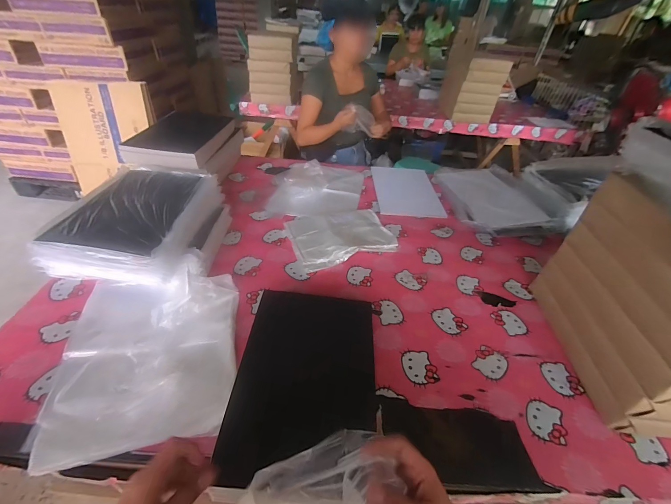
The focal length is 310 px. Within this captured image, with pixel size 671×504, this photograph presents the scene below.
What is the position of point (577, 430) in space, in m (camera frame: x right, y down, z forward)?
(0.485, 0.358, 0.630)

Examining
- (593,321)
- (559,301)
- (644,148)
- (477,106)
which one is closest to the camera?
(644,148)

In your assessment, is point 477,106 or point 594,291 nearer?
point 594,291

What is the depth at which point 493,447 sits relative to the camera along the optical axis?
0.605 m

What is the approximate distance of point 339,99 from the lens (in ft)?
4.772

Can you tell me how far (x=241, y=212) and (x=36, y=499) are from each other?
1340 mm

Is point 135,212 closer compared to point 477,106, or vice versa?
point 135,212

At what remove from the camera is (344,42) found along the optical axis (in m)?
1.352

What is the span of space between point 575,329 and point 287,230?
0.835 metres

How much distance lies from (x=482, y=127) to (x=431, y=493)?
2.620 metres

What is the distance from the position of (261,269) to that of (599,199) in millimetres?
846

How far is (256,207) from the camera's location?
1.161 m

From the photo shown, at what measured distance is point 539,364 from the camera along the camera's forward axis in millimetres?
746

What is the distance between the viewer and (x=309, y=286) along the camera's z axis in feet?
2.888

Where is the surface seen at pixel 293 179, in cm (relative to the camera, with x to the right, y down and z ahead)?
(-17.5, -29.9, 129.8)

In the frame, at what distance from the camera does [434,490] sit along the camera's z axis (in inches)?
12.77

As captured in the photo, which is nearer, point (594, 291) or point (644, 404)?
point (644, 404)

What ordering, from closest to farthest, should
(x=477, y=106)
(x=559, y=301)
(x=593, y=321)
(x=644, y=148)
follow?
1. (x=644, y=148)
2. (x=593, y=321)
3. (x=559, y=301)
4. (x=477, y=106)

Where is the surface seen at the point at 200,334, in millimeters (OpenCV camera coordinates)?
(-301, 183, 699)

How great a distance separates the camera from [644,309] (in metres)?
0.585

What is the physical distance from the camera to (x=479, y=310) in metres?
0.858

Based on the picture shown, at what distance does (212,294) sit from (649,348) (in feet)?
2.921

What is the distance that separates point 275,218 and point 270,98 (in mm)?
1579
